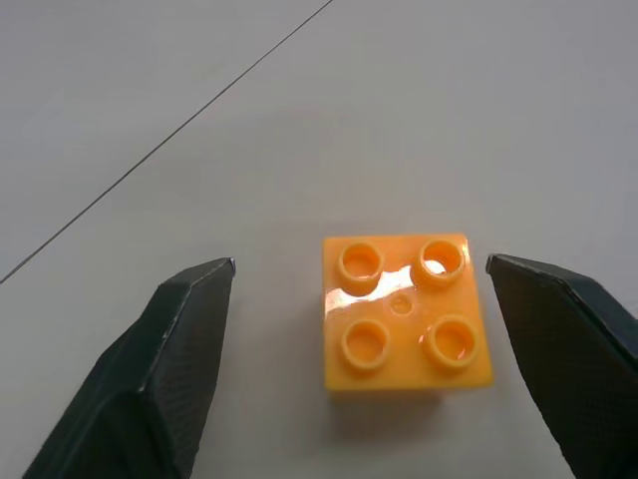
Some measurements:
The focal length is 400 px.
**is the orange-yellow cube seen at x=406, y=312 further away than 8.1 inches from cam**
no

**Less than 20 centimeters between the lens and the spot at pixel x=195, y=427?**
yes

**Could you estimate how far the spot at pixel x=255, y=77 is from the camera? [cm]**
16.9 centimeters

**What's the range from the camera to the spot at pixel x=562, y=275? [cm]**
7.3 centimeters

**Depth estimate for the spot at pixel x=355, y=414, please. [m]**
0.097 meters

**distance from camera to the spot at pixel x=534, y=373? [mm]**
79 millimeters

